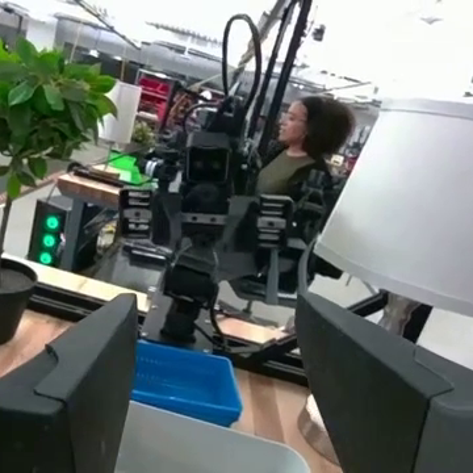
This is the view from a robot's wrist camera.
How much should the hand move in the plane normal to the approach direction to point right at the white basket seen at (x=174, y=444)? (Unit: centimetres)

Shift 2.1 cm left and 27.3 cm down.

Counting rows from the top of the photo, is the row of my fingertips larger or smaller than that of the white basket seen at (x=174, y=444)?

The row number is smaller for the fingertips.

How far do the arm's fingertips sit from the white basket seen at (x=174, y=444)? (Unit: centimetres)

Looks like 35.4 cm.

